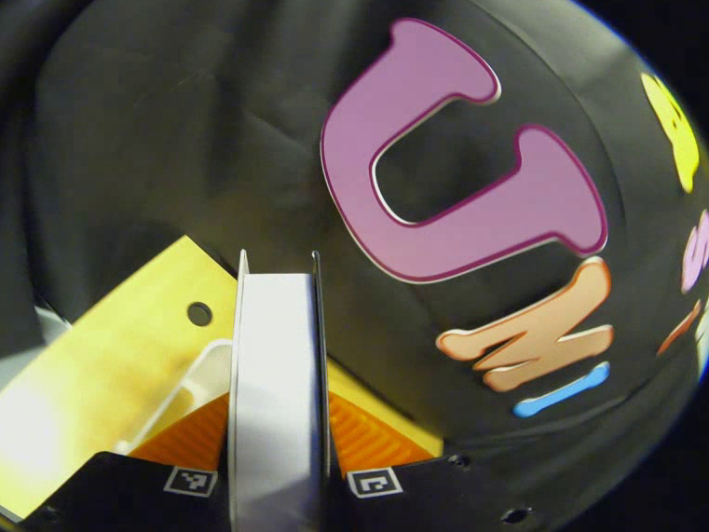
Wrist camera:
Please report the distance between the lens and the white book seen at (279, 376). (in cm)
11.5
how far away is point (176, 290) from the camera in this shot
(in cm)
46.3
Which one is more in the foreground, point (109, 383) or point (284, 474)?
point (284, 474)
